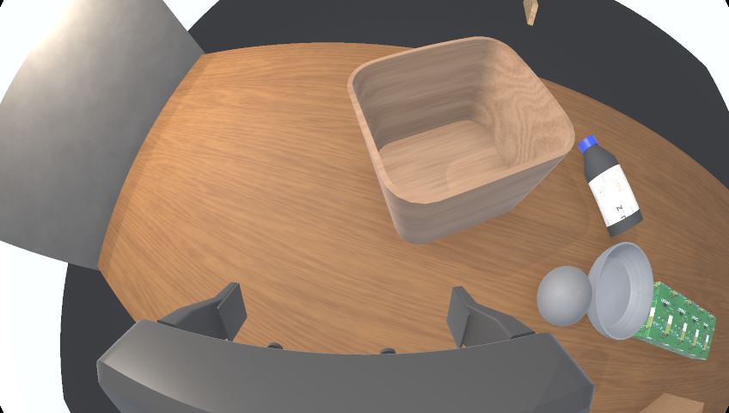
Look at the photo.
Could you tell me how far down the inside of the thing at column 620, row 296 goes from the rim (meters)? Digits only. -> 0.04
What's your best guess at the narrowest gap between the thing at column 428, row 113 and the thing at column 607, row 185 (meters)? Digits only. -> 0.11
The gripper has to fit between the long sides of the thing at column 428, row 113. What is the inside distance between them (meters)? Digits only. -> 0.14
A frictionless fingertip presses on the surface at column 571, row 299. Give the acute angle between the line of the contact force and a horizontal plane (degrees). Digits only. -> 69
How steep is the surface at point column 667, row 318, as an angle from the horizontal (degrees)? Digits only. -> 0
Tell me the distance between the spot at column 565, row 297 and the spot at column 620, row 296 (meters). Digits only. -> 0.15
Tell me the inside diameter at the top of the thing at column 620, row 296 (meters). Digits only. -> 0.11
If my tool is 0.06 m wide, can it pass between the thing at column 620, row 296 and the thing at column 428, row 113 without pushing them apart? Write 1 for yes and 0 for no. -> 1
